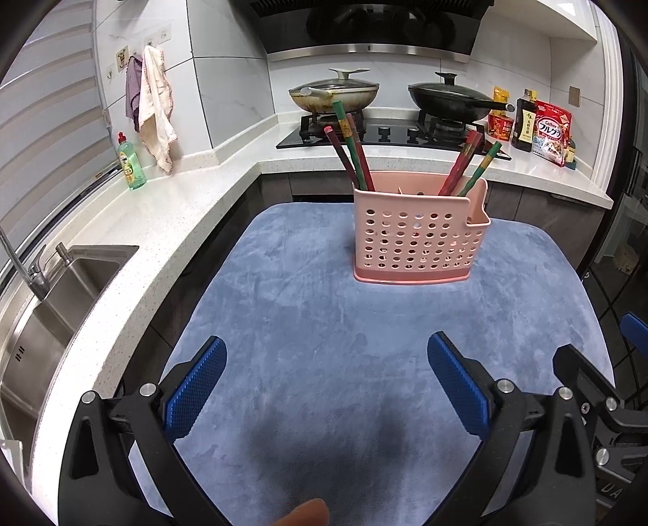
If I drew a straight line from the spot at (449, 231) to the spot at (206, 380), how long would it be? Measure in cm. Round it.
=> ~29 centimetres
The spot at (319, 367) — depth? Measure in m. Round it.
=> Close to 0.26 metres.
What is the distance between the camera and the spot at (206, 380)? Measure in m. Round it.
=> The spot at (206, 380) sits about 0.09 metres away.
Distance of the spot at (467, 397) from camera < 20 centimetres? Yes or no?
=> Yes.
